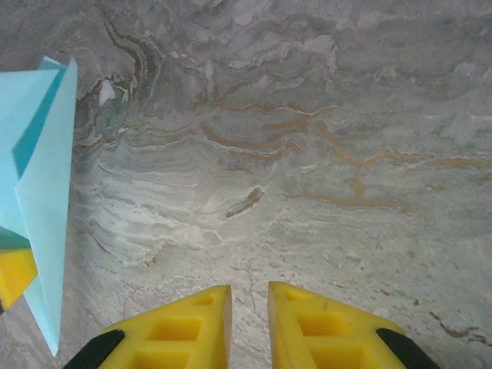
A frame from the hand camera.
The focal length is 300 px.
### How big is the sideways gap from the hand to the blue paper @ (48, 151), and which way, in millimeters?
For the blue paper @ (48, 151): 126 mm to the left.

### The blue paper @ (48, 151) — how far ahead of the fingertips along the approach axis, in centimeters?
The blue paper @ (48, 151) is 11.1 cm ahead.

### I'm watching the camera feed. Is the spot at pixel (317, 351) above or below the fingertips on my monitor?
The spot at pixel (317, 351) appears below the fingertips in the image.

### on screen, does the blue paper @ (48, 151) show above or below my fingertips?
The blue paper @ (48, 151) appears above the fingertips in the photo.

